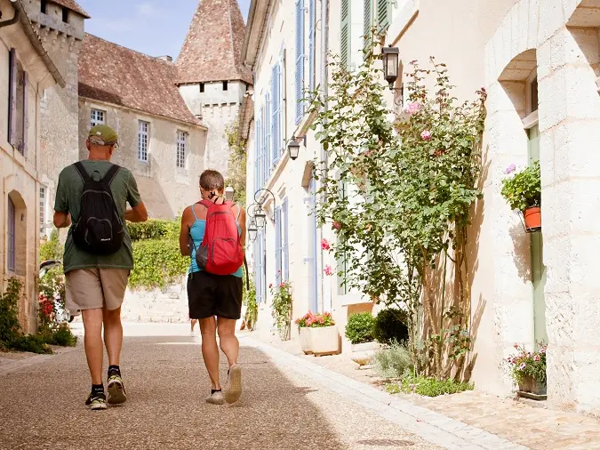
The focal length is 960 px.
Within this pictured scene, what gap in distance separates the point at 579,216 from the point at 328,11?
26.2 feet

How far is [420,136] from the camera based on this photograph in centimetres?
697

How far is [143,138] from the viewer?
42.7 m

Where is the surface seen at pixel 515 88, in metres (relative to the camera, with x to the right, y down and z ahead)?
(1.43, -0.91, 6.47)

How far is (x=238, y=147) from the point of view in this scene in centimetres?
4131

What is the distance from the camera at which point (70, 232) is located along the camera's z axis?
5.33 meters

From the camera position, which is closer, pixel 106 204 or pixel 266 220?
pixel 106 204

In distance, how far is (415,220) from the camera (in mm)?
6682

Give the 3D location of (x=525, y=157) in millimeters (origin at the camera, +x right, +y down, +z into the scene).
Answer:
(1479, -440, 6371)

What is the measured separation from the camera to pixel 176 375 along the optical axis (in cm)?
779

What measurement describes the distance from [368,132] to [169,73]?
136 ft

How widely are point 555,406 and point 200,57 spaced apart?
44142 millimetres

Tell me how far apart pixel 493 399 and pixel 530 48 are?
7.22 feet

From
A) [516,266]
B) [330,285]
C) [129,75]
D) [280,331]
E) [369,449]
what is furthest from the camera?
[129,75]

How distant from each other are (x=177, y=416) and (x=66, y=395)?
137 cm

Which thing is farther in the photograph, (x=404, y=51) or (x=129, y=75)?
(x=129, y=75)

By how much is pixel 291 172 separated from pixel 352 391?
909cm

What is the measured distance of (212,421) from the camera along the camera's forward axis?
487 centimetres

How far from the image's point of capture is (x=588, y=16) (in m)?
5.27

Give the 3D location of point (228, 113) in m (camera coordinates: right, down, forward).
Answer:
(-3.44, -5.33, 45.87)

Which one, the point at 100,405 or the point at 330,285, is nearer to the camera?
the point at 100,405

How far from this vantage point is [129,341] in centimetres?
1639

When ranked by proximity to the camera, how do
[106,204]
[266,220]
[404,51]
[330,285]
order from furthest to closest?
[266,220], [330,285], [404,51], [106,204]
